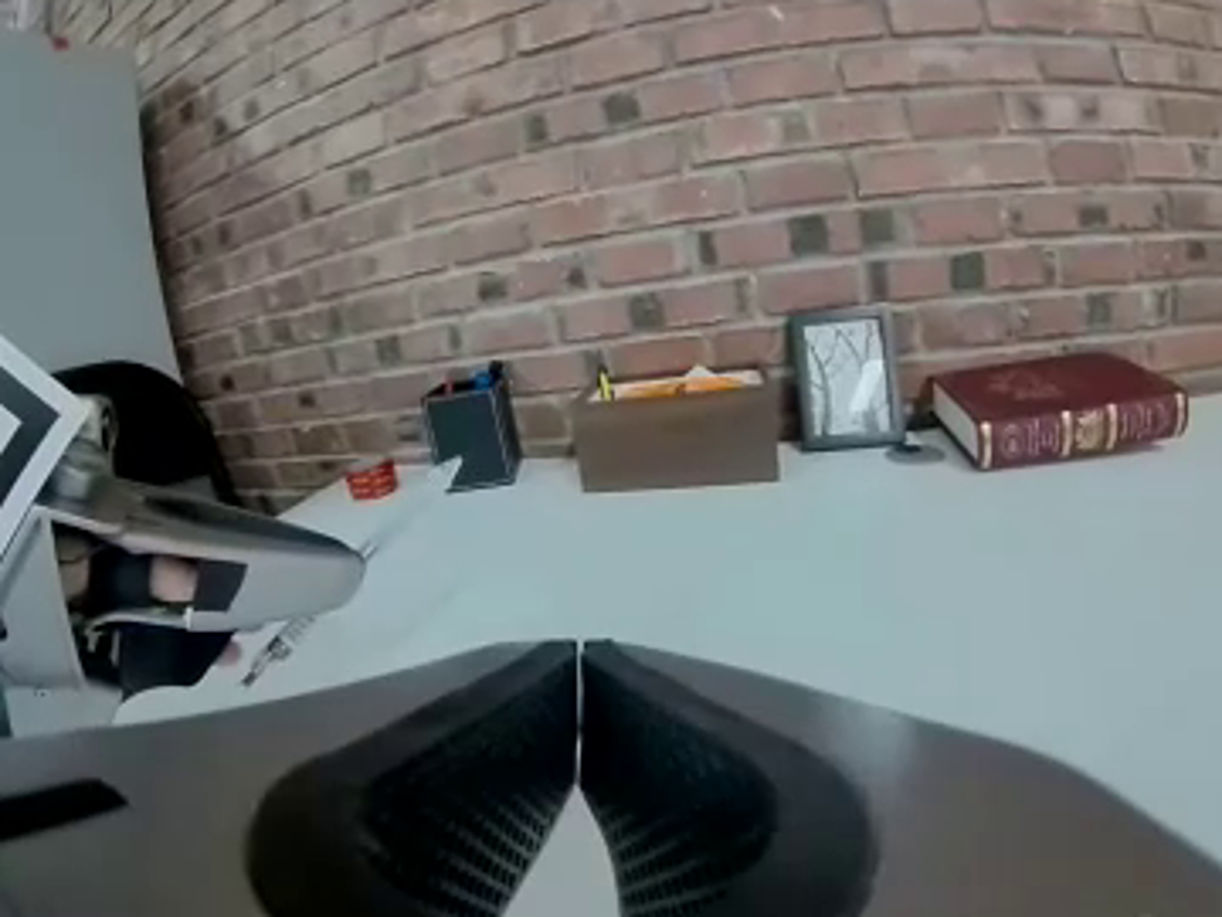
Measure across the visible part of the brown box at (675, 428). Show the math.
Actual span ≈ 19.6 cm
Opposite edges: (575, 432), (779, 425)
Span in pixels = √((779 - 575)² + (432 - 425)²) = 204 px
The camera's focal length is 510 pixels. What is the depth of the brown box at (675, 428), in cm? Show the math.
Distance = focal length · actual span / span in pixels = 510 · 19.6 / 204 = 49.0 cm
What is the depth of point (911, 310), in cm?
51.7
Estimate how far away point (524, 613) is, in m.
0.34
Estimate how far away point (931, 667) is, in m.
0.22
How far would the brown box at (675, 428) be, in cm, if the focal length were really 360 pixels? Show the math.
Distance = focal length · actual span / span in pixels = 360 · 19.6 / 204 = 34.6 cm
